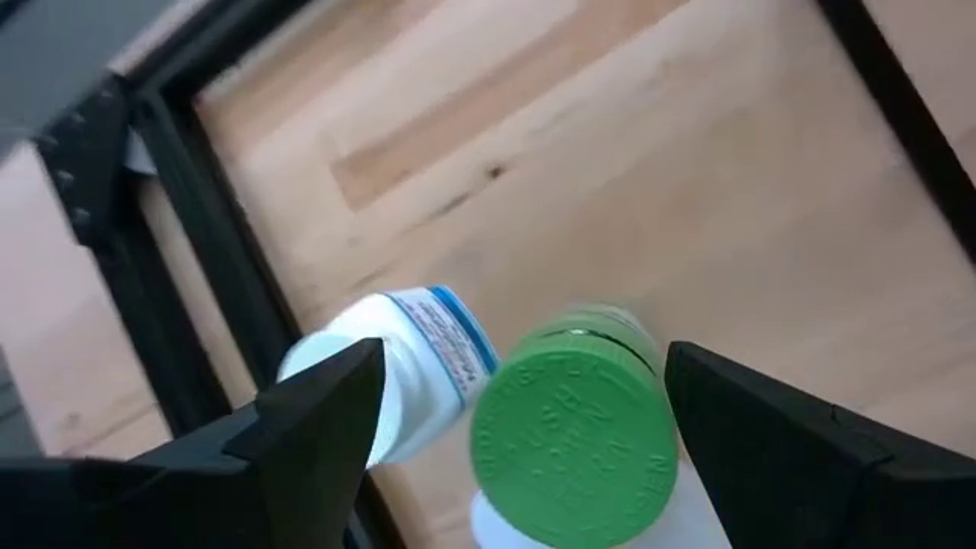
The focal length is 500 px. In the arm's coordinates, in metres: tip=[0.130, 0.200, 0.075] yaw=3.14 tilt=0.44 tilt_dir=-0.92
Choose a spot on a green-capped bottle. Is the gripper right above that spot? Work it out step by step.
Green-capped bottle: pixel (572, 435)
Where the gripper would land: (537, 365)
Offset right in the image ~ 0.009 m
Offset up in the image ~ -0.013 m
Image right, in the arm's axes = (cos(yaw), sin(yaw)) = (cos(3.14), sin(3.14)) = (-1.000, 0.002)
Image up, in the arm's axes = (-sin(yaw), cos(yaw)) = (-0.002, -1.000)
Move = offset right * image right + offset up * image up = 0.009 * (-1.000, 0.002) + (-0.013) * (-0.002, -1.000) = (-0.009, 0.013) m
Goal = tip + move = (0.130, 0.200) + (-0.009, 0.013) = (0.121, 0.213) m
Length of the move = sqrt((-0.009)**2 + 0.013**2) = 0.016 m
Lined up (within 0.02 m)? 0.016 < 0.02, so yes
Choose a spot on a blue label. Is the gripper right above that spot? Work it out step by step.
Blue label: pixel (449, 339)
Where the gripper would land: (537, 365)
Offset right in the image ~ -0.040 m
Offset up in the image ~ -0.001 m
Image right, in the arm's axes = (cos(yaw), sin(yaw)) = (cos(3.14), sin(3.14)) = (-1.000, 0.002)
Image up, in the arm's axes = (-sin(yaw), cos(yaw)) = (-0.002, -1.000)
Move = offset right * image right + offset up * image up = -0.040 * (-1.000, 0.002) + (-0.001) * (-0.002, -1.000) = (0.040, 0.001) m
Goal = tip + move = (0.130, 0.200) + (0.040, 0.001) = (0.170, 0.201) m
Length of the move = sqrt(0.040**2 + 0.001**2) = 0.040 m
Lined up (within 0.02 m)? 0.040 >= 0.02, so no
